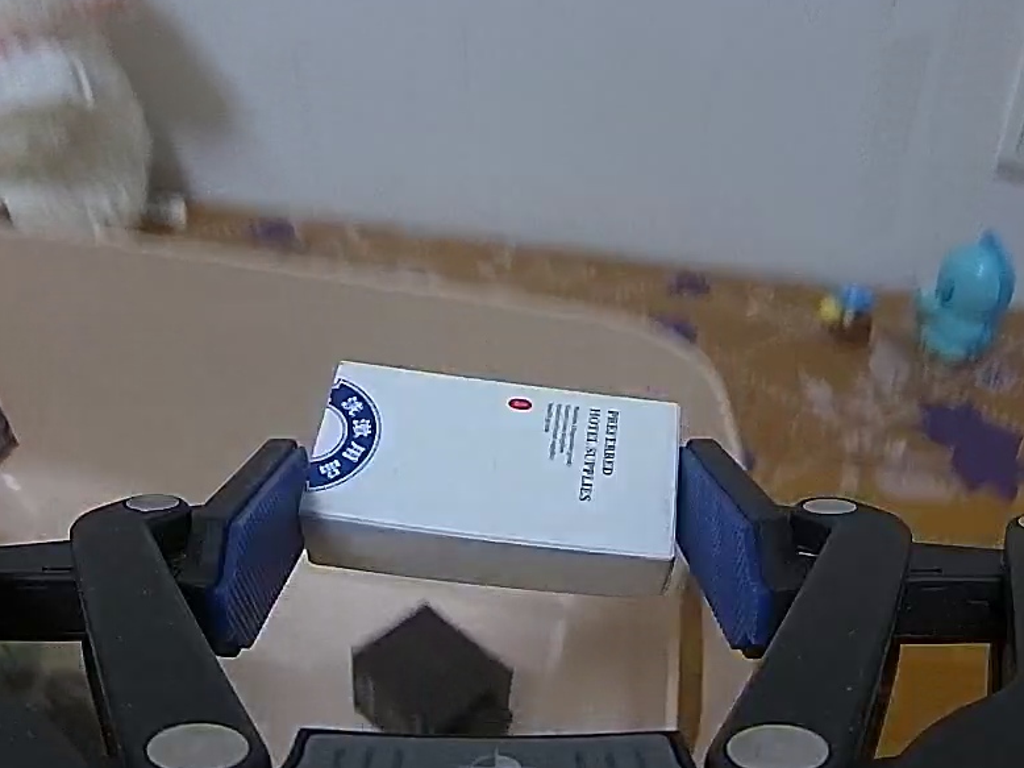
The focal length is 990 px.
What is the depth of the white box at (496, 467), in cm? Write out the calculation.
Real size: about 3.0 cm
Edge pixels: (482, 585), (507, 382)
Apparent size = sqrt((507 - 482)^2 + (585 - 382)^2) = 205 px
Depth = focal length * real size / apparent size = 990 * 3.0 / 205 = 14.5 cm
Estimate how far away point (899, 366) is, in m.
0.50
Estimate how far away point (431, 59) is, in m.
0.56
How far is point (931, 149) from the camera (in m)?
0.54
